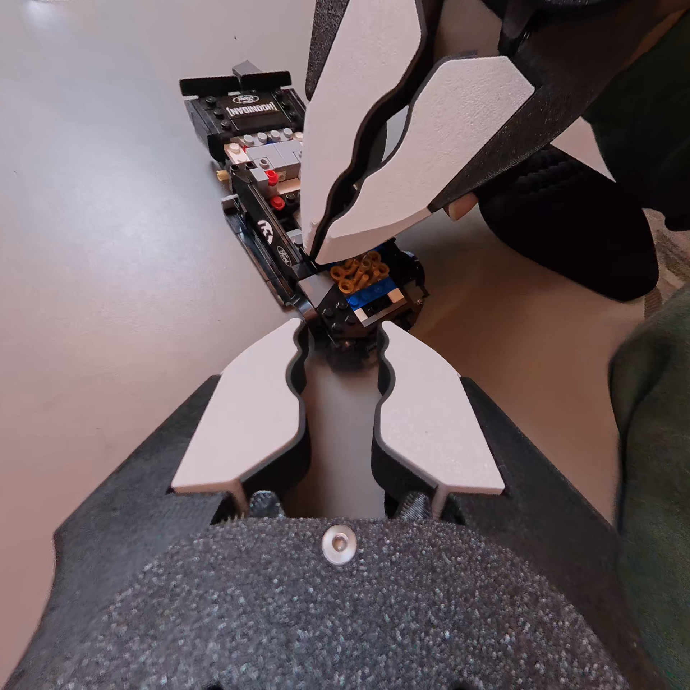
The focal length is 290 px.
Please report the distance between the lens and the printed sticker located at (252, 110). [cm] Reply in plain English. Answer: The printed sticker located at (252, 110) has a depth from the camera of 16.0 cm.
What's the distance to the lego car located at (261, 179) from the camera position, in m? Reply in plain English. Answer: In camera coordinates, the lego car located at (261, 179) has a depth of 0.147 m.
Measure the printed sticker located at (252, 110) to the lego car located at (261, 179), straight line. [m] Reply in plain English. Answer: A straight line from the printed sticker located at (252, 110) to the lego car located at (261, 179) would be 0.048 m long.
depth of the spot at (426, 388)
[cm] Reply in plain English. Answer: Seen from the camera, the spot at (426, 388) lies at a depth of 8.8 cm.
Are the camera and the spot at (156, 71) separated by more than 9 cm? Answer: yes
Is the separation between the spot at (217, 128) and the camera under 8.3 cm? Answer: no
